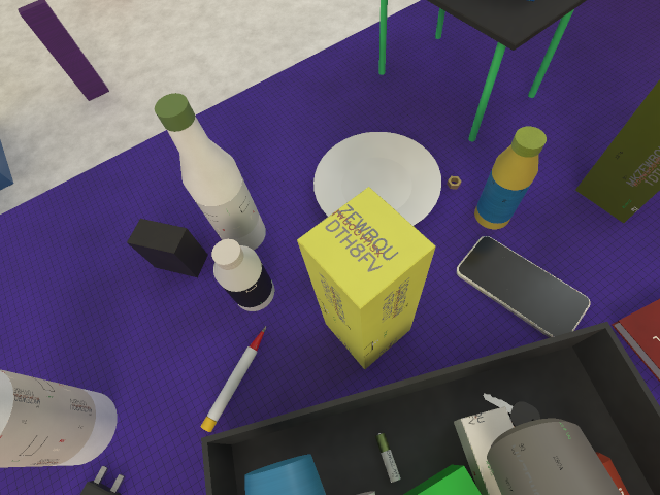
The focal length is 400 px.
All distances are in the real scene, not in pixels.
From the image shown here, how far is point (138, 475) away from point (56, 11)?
241.5 centimetres

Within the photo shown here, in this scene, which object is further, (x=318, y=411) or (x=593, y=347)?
(x=593, y=347)

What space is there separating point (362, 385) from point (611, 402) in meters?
0.251

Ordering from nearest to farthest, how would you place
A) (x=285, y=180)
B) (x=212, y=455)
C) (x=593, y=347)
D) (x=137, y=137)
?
(x=212, y=455), (x=593, y=347), (x=285, y=180), (x=137, y=137)

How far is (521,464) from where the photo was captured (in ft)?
0.982

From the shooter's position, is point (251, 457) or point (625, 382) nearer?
point (625, 382)

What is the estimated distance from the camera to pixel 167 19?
1.878 metres

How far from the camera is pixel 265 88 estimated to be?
689mm

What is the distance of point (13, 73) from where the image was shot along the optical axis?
70.53 inches

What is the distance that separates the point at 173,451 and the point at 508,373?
376 millimetres

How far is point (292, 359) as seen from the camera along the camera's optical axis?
469 millimetres

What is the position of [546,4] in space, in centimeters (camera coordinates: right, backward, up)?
(24.5, -45.3, 27.6)

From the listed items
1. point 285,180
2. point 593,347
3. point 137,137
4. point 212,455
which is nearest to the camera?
point 212,455

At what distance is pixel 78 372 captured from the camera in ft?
1.592

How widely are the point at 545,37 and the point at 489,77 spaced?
0.293 m

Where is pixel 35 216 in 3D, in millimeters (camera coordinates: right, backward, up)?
(-446, -605, 48)

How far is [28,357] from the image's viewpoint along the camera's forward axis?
50.1 cm

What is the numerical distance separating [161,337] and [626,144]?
588mm

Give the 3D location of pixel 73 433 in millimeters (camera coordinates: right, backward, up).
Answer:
(-250, -389, -181)

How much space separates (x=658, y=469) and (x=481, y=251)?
0.265 metres

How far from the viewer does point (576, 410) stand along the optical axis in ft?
1.359

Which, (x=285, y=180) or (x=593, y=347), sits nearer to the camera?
(x=593, y=347)

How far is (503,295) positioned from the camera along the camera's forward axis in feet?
1.551
